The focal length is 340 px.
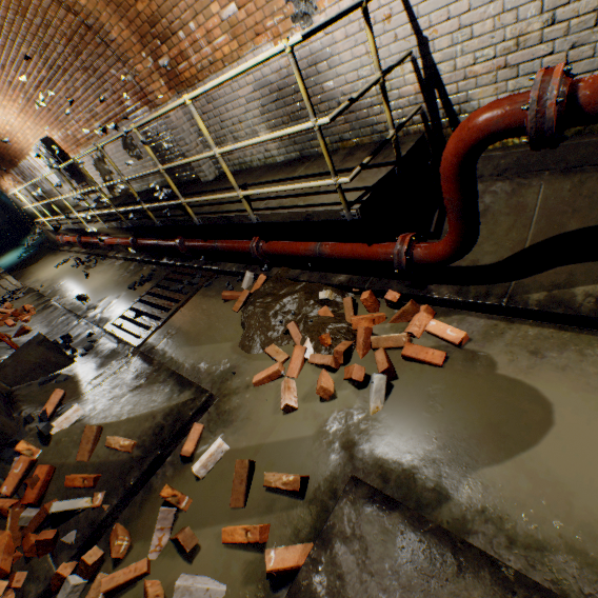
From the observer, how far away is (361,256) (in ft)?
10.8

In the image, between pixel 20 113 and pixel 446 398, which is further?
pixel 20 113

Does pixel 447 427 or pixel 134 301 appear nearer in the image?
pixel 447 427

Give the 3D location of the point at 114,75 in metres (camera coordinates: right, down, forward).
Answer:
(-3.07, -3.71, 5.75)

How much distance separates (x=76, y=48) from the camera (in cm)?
564

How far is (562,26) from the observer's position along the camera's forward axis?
247cm

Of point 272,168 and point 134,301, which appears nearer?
point 272,168

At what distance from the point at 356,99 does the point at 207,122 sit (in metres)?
3.47

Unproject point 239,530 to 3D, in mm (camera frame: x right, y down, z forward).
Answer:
(-392, 1526, 2169)

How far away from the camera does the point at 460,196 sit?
7.52ft

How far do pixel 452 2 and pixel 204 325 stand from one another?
401 centimetres

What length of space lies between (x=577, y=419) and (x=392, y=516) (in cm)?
122

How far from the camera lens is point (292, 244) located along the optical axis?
393cm

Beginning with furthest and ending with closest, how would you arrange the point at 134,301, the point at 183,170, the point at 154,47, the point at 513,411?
the point at 183,170
the point at 134,301
the point at 154,47
the point at 513,411

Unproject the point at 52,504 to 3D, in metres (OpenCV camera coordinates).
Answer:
(-2.07, 1.73, 2.78)

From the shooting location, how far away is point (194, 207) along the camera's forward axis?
5115 mm

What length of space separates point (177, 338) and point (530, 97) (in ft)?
13.8

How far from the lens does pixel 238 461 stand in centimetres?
254

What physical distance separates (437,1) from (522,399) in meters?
3.10

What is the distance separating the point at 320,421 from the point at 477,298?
1.62 m

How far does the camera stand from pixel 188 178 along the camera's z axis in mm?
6752

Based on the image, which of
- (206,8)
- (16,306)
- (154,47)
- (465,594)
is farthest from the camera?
(16,306)

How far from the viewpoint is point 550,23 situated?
2499mm
